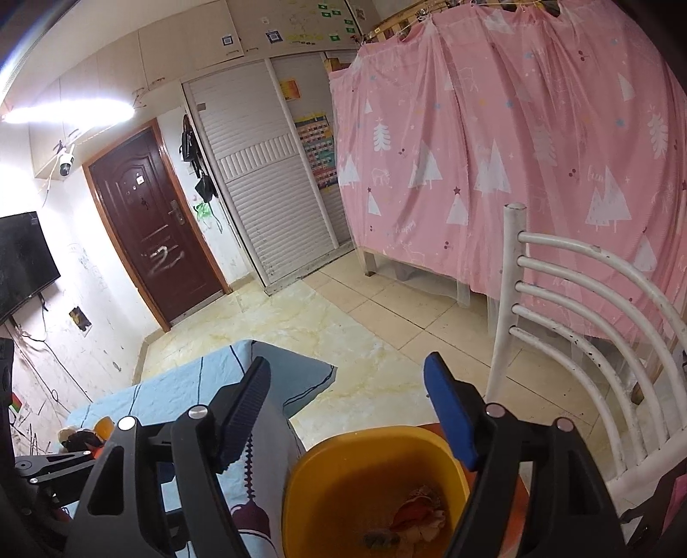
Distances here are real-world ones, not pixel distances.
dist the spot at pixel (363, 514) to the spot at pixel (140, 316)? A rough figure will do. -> About 112 in apart.
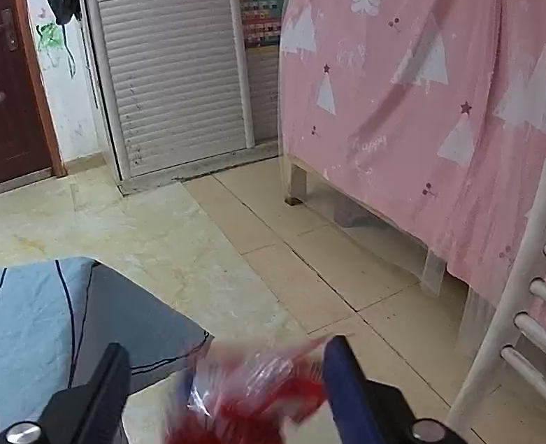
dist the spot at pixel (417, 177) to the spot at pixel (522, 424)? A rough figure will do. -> About 31 in apart.
